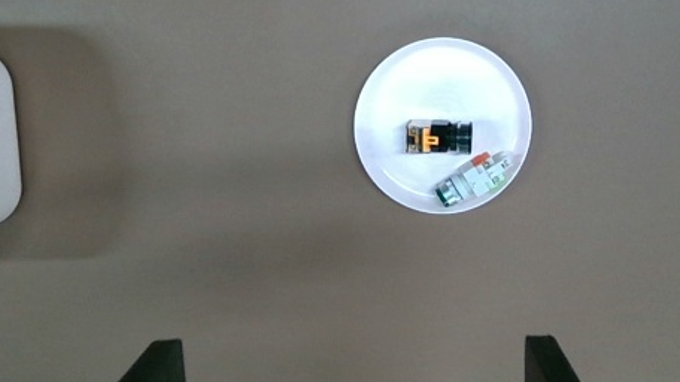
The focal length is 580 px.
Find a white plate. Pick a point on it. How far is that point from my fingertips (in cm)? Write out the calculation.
Where the fingertips would meet: pixel (354, 348), depth ~ 16.4 cm
White plate: pixel (451, 79), depth ~ 61.0 cm
Ahead = object depth - fingertip depth = 61.0 - 16.4 = 44.6 cm
Right of the fingertips ~ 7.2 cm
Down from the fingertips ~ -12.1 cm
Total distance = sqrt(ahead**2 + right**2 + down**2) = sqrt(44.6**2 + 7.2**2 + (-12.1)**2) = 46.8 cm
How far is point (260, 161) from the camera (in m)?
0.631
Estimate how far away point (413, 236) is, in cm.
63.7
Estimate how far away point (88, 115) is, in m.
0.629
